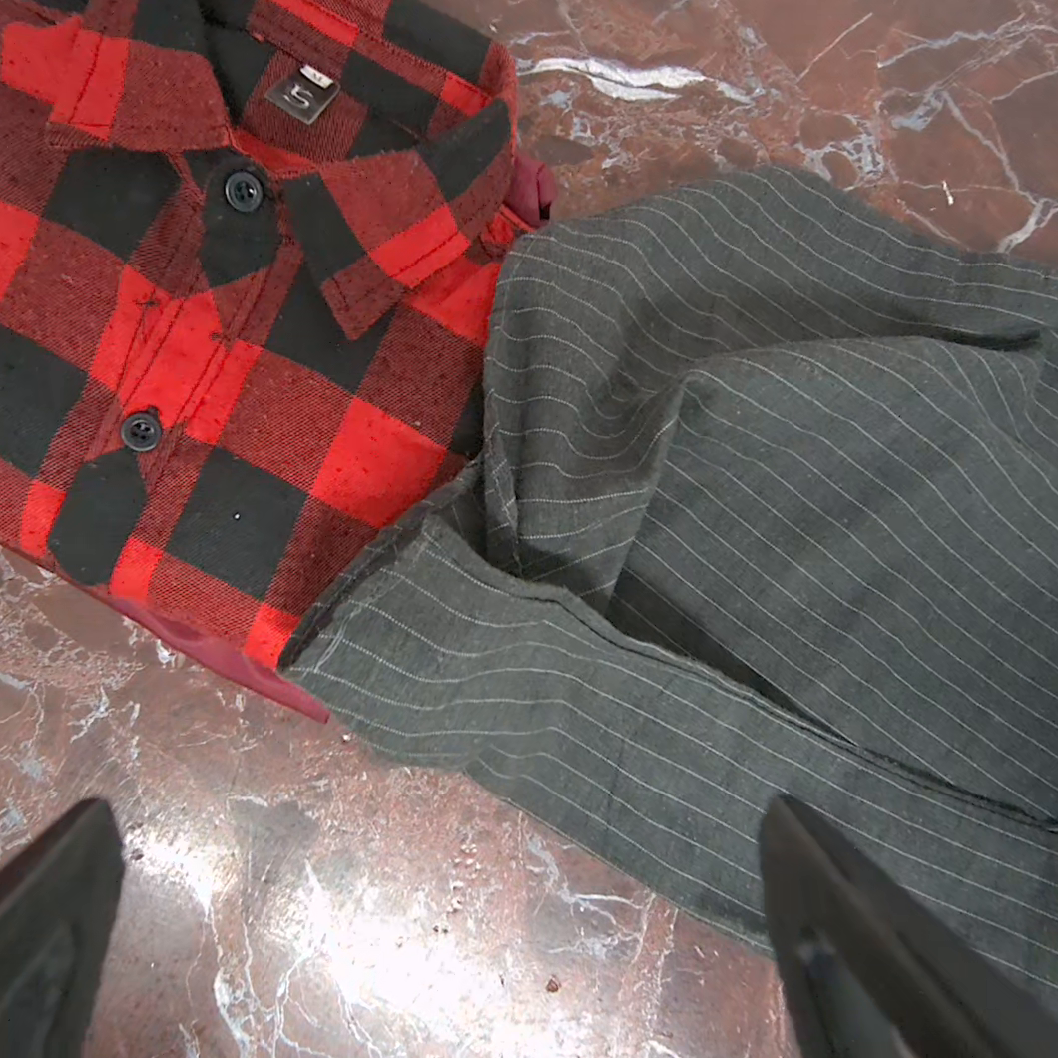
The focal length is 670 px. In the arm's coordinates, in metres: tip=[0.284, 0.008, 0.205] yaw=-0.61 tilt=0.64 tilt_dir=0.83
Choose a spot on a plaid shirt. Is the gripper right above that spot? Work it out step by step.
Plaid shirt: pixel (107, 295)
Where the gripper would land: (394, 701)
Error right in the image ~ -0.097 m
Error up in the image ~ 0.123 m
Image right, in the arm's axes = (cos(yaw), sin(yaw)) = (cos(-0.61), sin(-0.61)) = (0.820, -0.573)
Image up, in the arm's axes = (-sin(yaw), cos(yaw)) = (0.573, 0.820)
Move = error right * image right + error up * image up = -0.097 * (0.820, -0.573) + 0.123 * (0.573, 0.820) = (-0.009, 0.156) m
Goal = tip + move = (0.284, 0.008) + (-0.009, 0.156) = (0.275, 0.164) m
Length of the move = sqrt((-0.009)**2 + 0.156**2) = 0.156 m
Lined up (within 0.02 m)? 0.156 >= 0.02, so no
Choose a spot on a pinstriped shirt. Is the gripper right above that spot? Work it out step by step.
Pinstriped shirt: pixel (884, 503)
Where the gripper would land: (394, 701)
Error right in the image ~ 0.215 m
Error up in the image ~ 0.064 m
Image right, in the arm's axes = (cos(yaw), sin(yaw)) = (cos(-0.61), sin(-0.61)) = (0.820, -0.573)
Image up, in the arm's axes = (-sin(yaw), cos(yaw)) = (0.573, 0.820)
Move = error right * image right + error up * image up = 0.215 * (0.820, -0.573) + 0.064 * (0.573, 0.820) = (0.213, -0.071) m
Goal = tip + move = (0.284, 0.008) + (0.213, -0.071) = (0.497, -0.063) m
Length of the move = sqrt(0.213**2 + (-0.071)**2) = 0.225 m
Lined up (within 0.02 m)? 0.225 >= 0.02, so no
